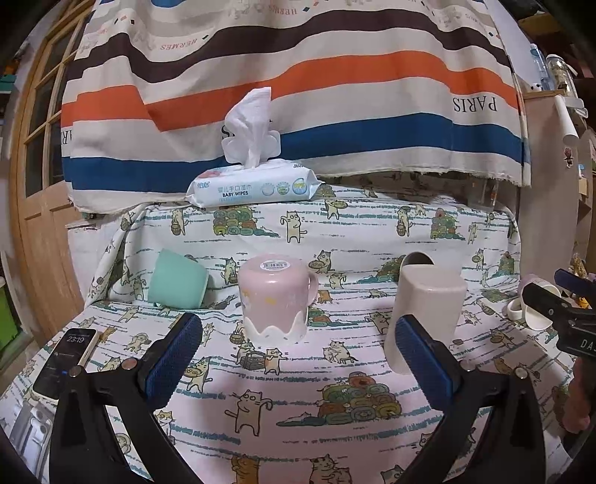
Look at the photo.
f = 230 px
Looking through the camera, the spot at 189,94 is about 30 centimetres away.
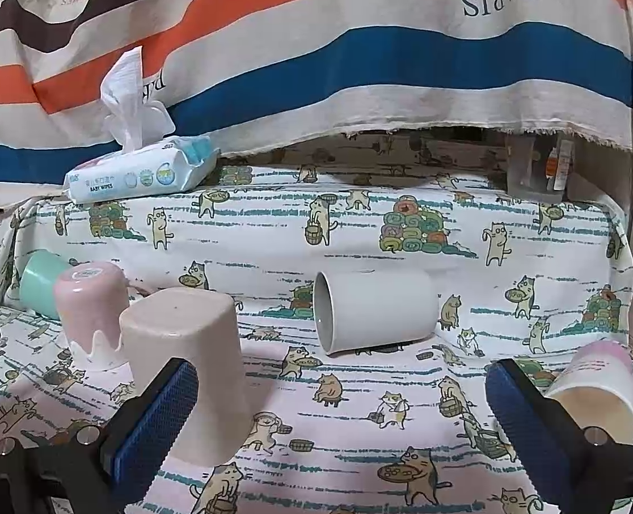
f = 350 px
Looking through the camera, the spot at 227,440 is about 20 centimetres away.
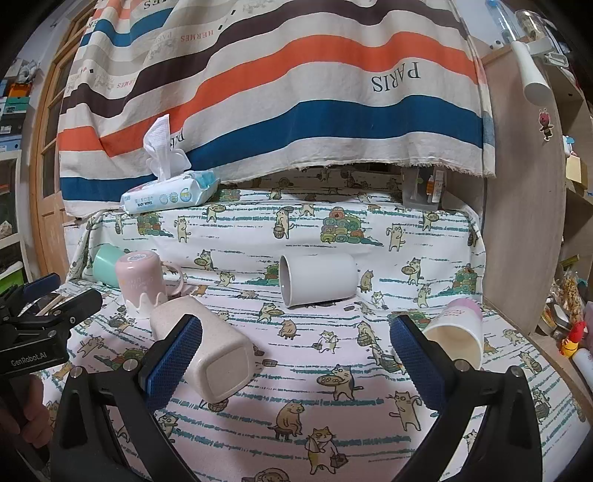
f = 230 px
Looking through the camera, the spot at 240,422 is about 15 centimetres away.
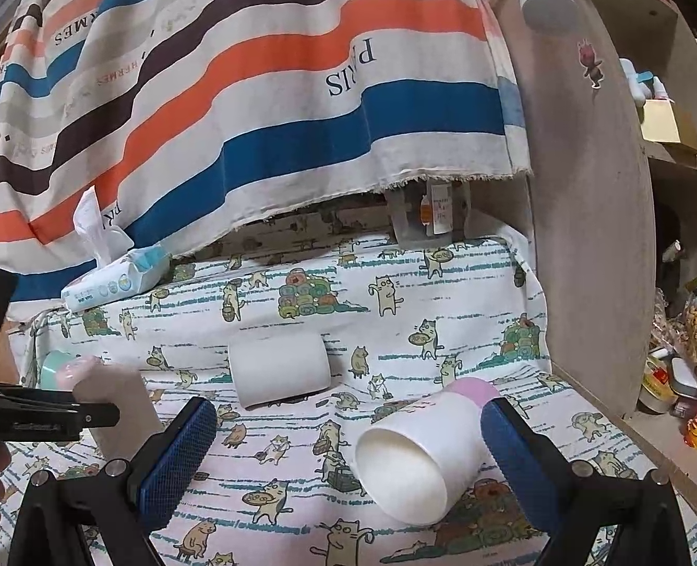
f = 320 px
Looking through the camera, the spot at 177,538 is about 15 centimetres away.
